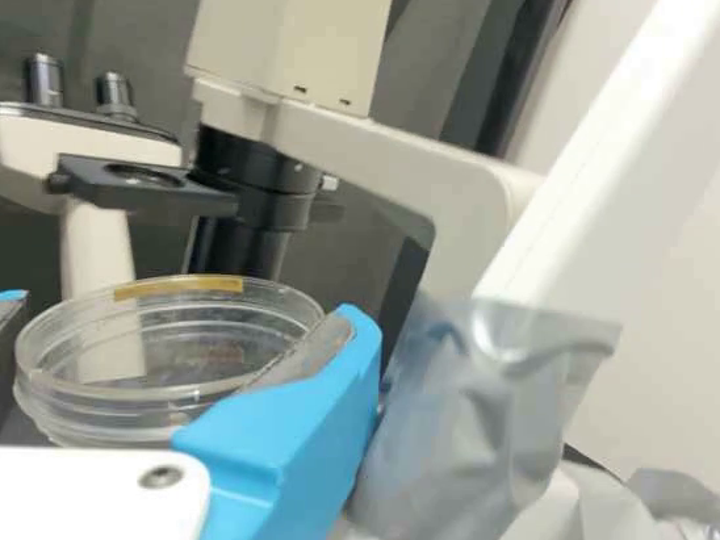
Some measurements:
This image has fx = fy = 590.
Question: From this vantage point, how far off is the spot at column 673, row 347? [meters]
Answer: 0.740 m

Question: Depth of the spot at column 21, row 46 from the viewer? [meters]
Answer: 0.581 m

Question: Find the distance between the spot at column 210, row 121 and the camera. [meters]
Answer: 0.249 m

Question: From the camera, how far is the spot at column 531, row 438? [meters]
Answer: 0.149 m

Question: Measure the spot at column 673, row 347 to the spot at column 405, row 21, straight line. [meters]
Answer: 0.553 m

